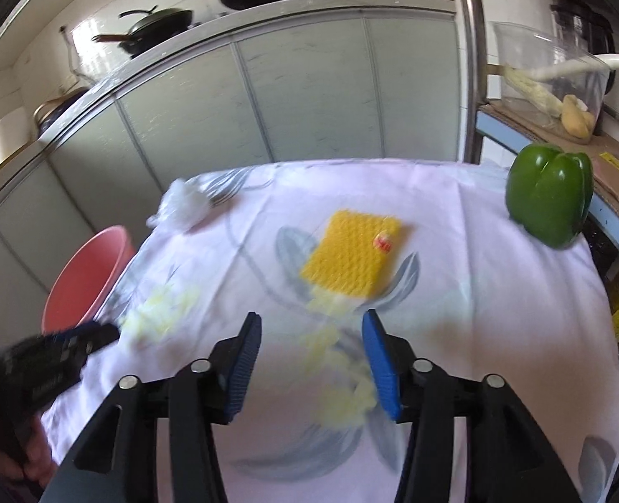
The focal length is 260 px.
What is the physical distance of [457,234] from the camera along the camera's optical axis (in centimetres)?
19.3

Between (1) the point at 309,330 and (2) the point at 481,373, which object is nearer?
(2) the point at 481,373

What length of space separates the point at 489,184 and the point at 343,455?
0.27 m

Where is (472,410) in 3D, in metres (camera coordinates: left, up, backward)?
(-0.053, -0.052, -0.060)

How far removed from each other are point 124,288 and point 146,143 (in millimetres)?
633

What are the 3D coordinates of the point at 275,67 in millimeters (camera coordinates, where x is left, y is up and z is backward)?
(100, 526, -594)

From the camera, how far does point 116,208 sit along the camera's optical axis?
74.2cm

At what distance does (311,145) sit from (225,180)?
1.821 ft

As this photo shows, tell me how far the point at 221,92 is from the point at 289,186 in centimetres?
55.2

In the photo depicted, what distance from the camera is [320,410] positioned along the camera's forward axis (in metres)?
0.13

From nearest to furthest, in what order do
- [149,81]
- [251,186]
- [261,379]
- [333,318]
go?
[261,379], [333,318], [251,186], [149,81]

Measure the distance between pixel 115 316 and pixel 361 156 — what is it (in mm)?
867

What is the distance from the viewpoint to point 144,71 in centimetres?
48.2

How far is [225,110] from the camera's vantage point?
65.0cm

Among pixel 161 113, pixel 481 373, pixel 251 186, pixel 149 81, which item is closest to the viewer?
pixel 481 373

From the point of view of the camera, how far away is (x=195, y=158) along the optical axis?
2.382 ft

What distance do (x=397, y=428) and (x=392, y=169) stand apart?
0.767 feet

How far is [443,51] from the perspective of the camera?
0.61 metres

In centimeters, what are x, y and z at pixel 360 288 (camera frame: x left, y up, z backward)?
(-3.6, -2.6, -17.6)

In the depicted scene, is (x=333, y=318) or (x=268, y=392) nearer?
(x=268, y=392)

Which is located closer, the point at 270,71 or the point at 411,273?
the point at 411,273

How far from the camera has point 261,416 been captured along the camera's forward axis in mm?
134

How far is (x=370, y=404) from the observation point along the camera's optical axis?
128 millimetres
